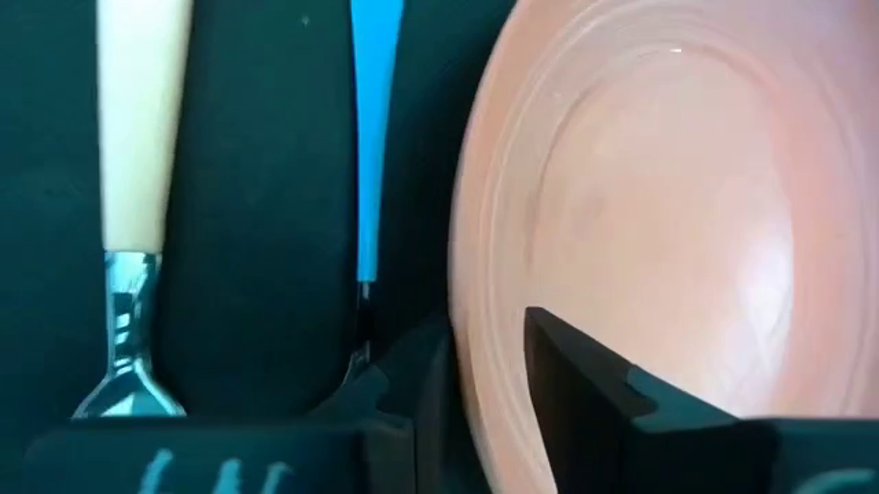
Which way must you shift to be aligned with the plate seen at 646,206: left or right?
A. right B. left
A. right
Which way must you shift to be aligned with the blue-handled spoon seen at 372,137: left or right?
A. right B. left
B. left
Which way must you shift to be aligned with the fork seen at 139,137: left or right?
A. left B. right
A. left
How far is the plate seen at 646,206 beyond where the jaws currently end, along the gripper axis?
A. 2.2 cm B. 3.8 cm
B. 3.8 cm
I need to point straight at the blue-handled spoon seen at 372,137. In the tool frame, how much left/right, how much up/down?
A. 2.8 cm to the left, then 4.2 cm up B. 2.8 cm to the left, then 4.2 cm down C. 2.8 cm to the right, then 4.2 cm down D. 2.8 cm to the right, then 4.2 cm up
A. 2.8 cm to the left, then 4.2 cm up
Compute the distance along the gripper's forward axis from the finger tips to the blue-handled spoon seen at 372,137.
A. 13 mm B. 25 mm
B. 25 mm
